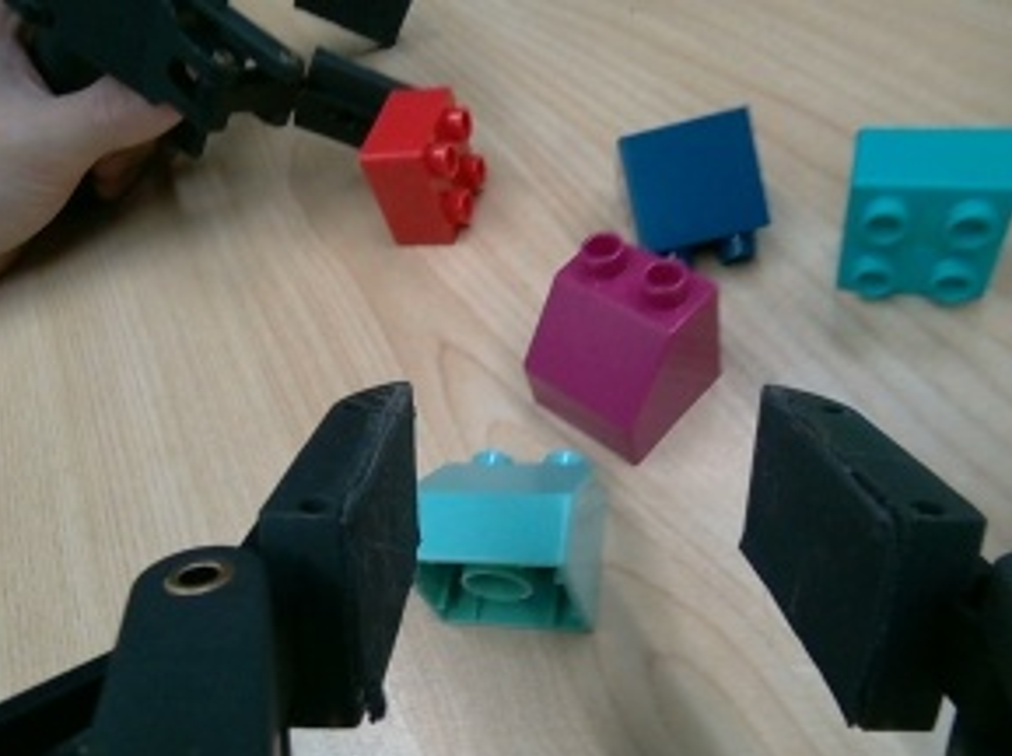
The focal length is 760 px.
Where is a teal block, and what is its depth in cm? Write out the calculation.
Position in the image: (936, 176)
Endpoints: (924, 290), (939, 130)
Span in the image = √((939 − 924)² + (290 − 130)²) = 161 px
Real span ≈ 3.4 cm
Depth = focal length × real span / span in the image = 760 × 3.4 / 161 = 16.0 cm
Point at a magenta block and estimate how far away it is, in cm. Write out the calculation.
Position in the image: (625, 344)
Endpoints: (574, 421), (678, 262)
Span in the image = √((678 − 574)² + (421 − 262)²) = 190 px
Real span ≈ 4.0 cm
Depth = focal length × real span / span in the image = 760 × 4.0 / 190 = 16.0 cm
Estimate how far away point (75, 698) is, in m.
0.064
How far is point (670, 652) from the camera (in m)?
0.141
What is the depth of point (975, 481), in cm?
14.6
